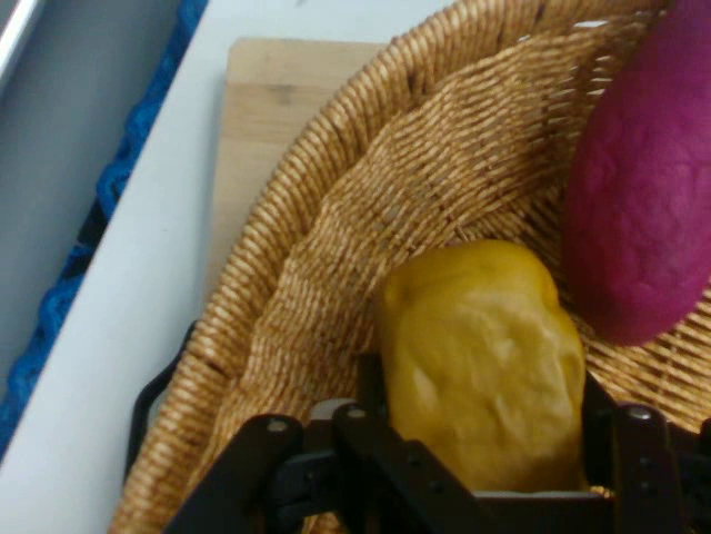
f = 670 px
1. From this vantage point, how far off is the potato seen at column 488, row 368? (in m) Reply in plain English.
The camera's distance to the potato seen at column 488, row 368 comes out to 0.167 m.
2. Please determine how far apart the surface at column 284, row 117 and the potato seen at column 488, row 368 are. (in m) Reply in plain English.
Measured in 3D, the distance from the surface at column 284, row 117 to the potato seen at column 488, row 368 is 0.139 m.
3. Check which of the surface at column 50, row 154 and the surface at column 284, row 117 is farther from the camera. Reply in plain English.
Out of the surface at column 50, row 154 and the surface at column 284, row 117, the one further from the camera is the surface at column 50, row 154.
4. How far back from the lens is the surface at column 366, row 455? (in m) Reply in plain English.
The camera is separated from the surface at column 366, row 455 by 0.117 m.
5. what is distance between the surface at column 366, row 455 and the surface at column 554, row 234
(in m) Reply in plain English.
The surface at column 366, row 455 and the surface at column 554, row 234 are 0.140 m apart.
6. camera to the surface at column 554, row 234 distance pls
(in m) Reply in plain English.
From the lens, the surface at column 554, row 234 is about 0.233 m away.
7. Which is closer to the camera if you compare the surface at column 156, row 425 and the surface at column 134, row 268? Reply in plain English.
The nearer to the camera, of the surface at column 156, row 425 and the surface at column 134, row 268, is the surface at column 156, row 425.
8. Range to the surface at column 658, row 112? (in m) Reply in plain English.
The distance between the lens and the surface at column 658, row 112 is 0.180 m.
